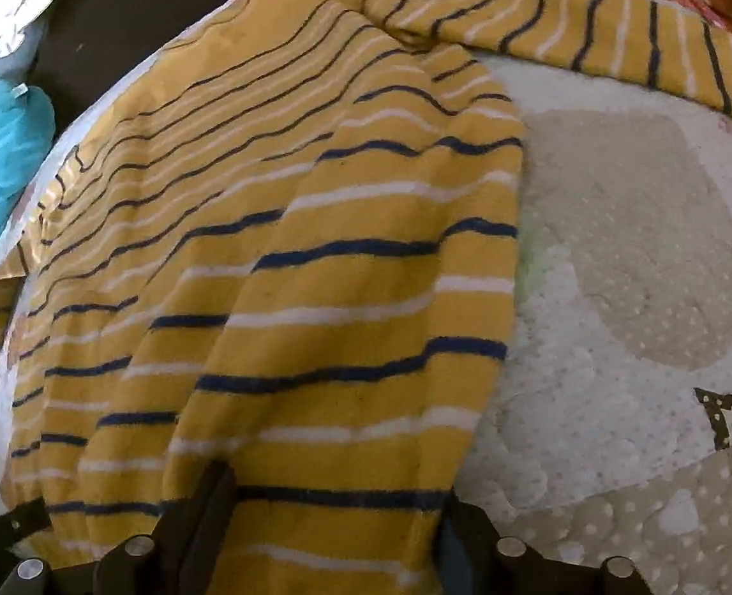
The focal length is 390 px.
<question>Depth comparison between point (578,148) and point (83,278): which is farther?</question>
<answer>The farther one is point (83,278).</answer>
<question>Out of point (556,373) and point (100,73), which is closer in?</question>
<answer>I'd say point (556,373).</answer>
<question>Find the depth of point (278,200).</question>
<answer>Point (278,200) sits about 6.1 inches away.</answer>
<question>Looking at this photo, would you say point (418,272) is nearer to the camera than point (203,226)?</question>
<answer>yes</answer>
